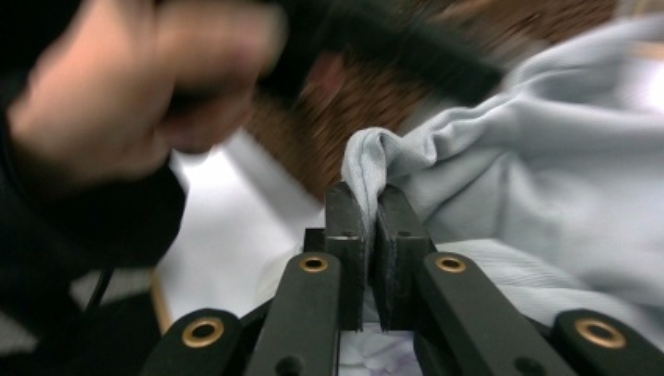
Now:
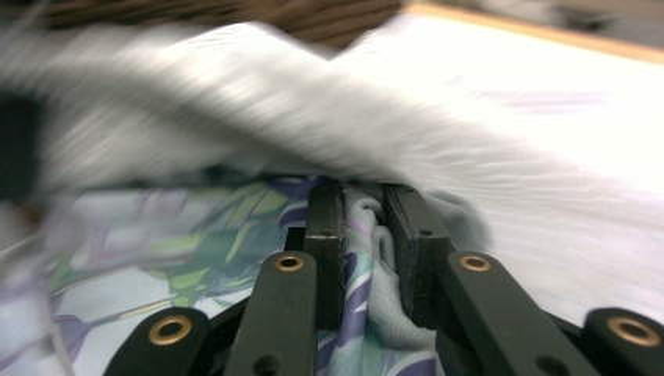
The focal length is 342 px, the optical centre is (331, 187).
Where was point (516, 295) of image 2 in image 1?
on the gripper
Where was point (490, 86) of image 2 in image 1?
out of view
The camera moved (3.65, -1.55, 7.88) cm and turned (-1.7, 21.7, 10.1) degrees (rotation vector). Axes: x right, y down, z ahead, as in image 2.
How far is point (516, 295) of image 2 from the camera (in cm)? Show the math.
Match in image 1: it moves with the camera, so can't triangulate
Depth ≈ 6.3 cm
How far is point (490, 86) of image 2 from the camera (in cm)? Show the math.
Match in image 1: out of view, so can't triangulate
Depth ≈ 25.2 cm
